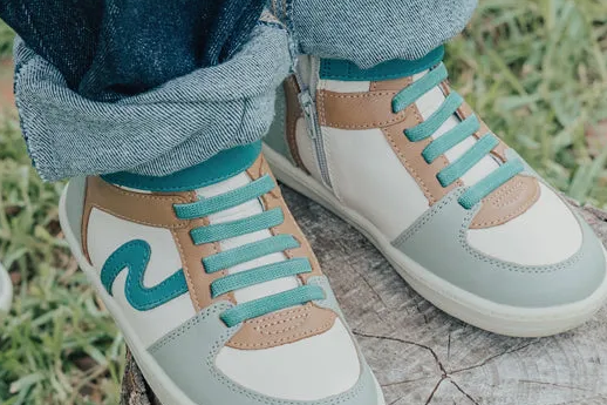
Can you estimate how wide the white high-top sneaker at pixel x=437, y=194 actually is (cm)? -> 6.2 cm
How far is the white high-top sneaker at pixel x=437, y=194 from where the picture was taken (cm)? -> 92.8 cm
